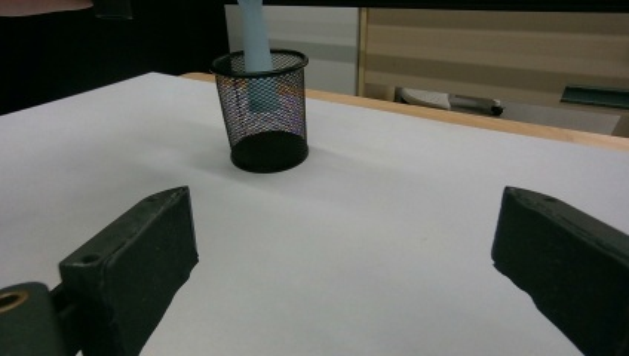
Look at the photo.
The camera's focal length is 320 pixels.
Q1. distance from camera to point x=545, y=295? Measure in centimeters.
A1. The camera is separated from point x=545, y=295 by 7.6 cm.

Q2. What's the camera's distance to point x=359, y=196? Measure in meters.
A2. The distance from the camera to point x=359, y=196 is 0.278 m.

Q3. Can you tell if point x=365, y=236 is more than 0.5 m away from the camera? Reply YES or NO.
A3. NO

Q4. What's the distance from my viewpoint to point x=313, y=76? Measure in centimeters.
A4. The z-distance from the camera to point x=313, y=76 is 162.1 cm.

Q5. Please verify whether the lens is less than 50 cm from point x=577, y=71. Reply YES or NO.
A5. NO

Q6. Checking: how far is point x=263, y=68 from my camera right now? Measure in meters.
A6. From where the picture was taken, point x=263, y=68 is about 0.312 m away.

